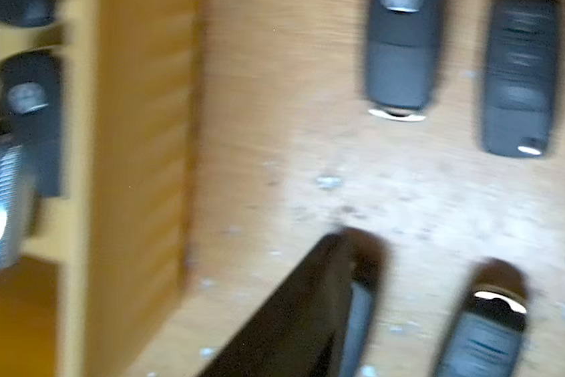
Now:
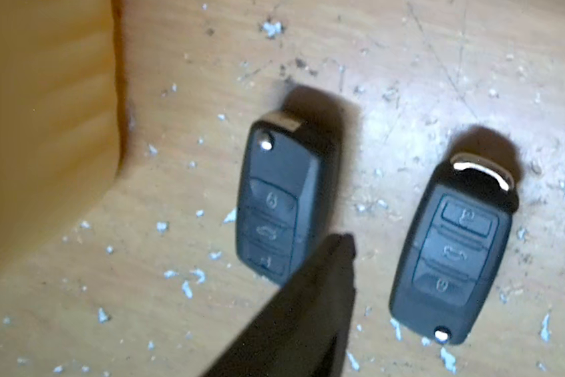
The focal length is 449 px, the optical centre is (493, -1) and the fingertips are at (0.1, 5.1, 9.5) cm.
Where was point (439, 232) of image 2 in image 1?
[466, 351]
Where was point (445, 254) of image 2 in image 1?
[472, 370]
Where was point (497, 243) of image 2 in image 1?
[511, 357]
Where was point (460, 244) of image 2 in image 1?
[483, 360]
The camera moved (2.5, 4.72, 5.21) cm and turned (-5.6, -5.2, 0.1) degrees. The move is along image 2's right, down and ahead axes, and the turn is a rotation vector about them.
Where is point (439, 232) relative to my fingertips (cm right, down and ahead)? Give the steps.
In image 1: (466, 351)
Lens distortion: small
Without the rotation = (466, 351) rotated by (5.6, 5.2, -0.1) degrees = (508, 285)
Shift in x = 508 - 439 = 69 px
Pixels from centre = 508 - 493 = 15 px
Depth = (focal length * move right - pixels from centre * move ahead) / shift = (449 * 2.5 - 15 * 5.21) / 69 = (1122.5 - 78.15) / 69 = 1044.35 / 69 = 15.1 cm
Right of the camera ≈ -1.8 cm
Down from the camera ≈ 7.3 cm
From the fingertips = (right, down, depth) - fingertips = (-1.8, 7.3, 15.1) - (0.1, 5.1, 9.5) = (-1.9, 2.2, 5.6) cm
Between the fingers? no
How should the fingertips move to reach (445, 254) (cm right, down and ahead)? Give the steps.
In image 1: (472, 370)
Lens distortion: small
Without the rotation = (472, 370) rotated by (5.6, 5.2, -0.1) degrees = (513, 301)
Shift in x = 513 - 445 = 68 px
Pixels from centre = 513 - 493 = 20 px
Depth = (focal length * move right - pixels from centre * move ahead) / shift = (449 * 2.5 - 20 * 5.21) / 68 = (1122.5 - 104.2) / 68 = 1018.3 / 68 = 15.0 cm
Right of the camera ≈ -1.6 cm
Down from the camera ≈ 8.0 cm
From the fingertips = (right, down, depth) - fingertips = (-1.6, 8.0, 15.0) - (0.1, 5.1, 9.5) = (-1.7, 2.9, 5.5) cm
Between the fingers? no
